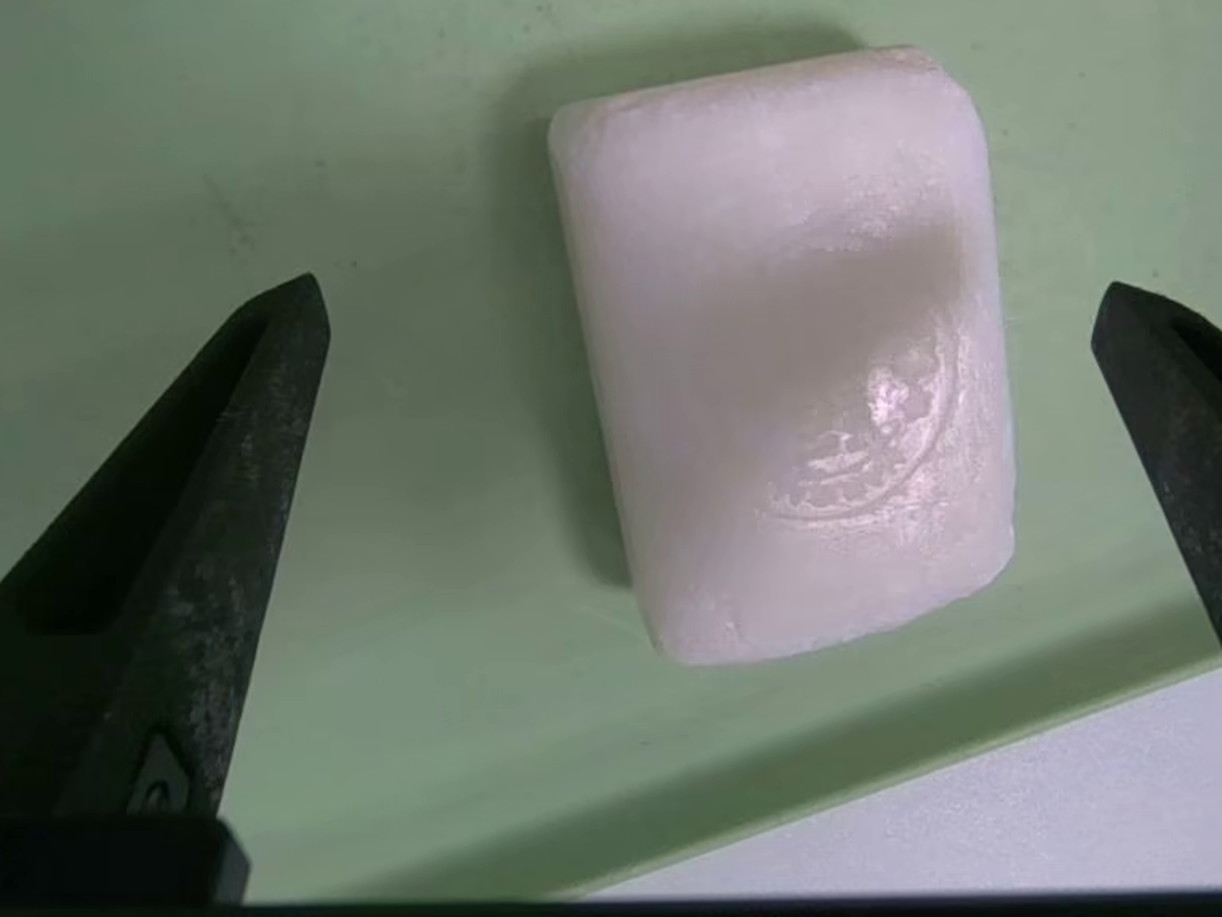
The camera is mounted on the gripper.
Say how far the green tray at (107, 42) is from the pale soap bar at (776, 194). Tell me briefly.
I'd say 3.8 inches.

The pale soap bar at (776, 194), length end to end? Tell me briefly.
I'd say 3.3 inches.

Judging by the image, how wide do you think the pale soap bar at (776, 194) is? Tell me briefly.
That'd be about 2.4 inches.

